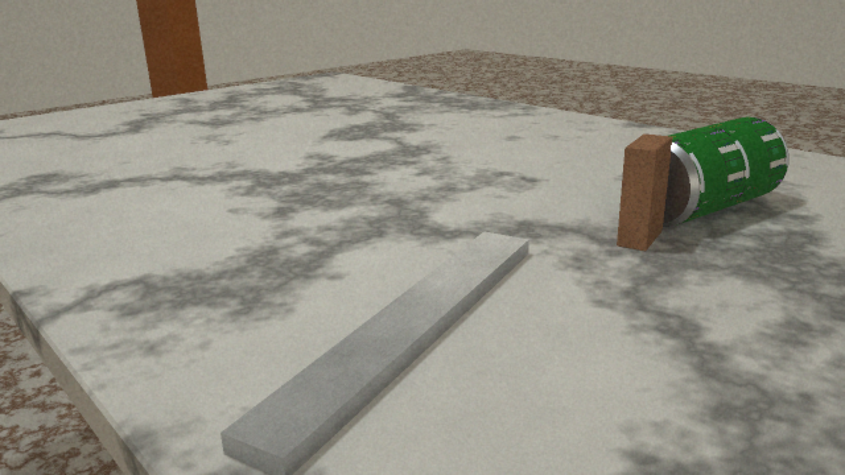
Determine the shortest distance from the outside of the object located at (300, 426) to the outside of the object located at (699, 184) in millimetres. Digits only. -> 109
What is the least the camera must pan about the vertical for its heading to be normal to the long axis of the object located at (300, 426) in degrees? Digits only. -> 60
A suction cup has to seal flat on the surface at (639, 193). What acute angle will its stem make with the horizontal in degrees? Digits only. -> 0
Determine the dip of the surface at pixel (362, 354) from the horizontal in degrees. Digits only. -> 0
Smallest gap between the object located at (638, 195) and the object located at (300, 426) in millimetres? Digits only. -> 64
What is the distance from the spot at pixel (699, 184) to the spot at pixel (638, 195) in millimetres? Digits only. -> 52
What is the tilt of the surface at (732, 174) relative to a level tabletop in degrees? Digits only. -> 78
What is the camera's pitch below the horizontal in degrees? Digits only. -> 22
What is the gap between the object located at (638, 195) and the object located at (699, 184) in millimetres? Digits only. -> 4
